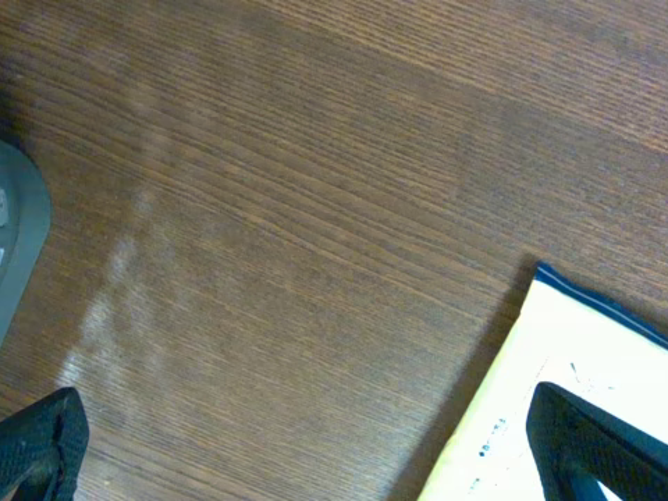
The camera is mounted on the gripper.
1. More than 0.1 metres between the camera and the surface at (169,361)? Answer yes or no.
yes
2. More than 0.5 metres between the camera and the surface at (81,365)? Answer yes or no.
no
3. More than 0.58 metres between the camera and the surface at (98,259)? Answer yes or no.
no
4. More than 0.04 metres between the camera and the surface at (64,473)? Answer yes or no.
yes
5. More than 0.1 metres between the camera and the surface at (569,272)? Answer yes or no.
yes
6. More than 0.4 metres between the camera and the surface at (301,120)? Answer yes or no.
no
7. How far away does the surface at (359,71) sit from the point where this was shot? No need to be exact.
about 0.22 metres
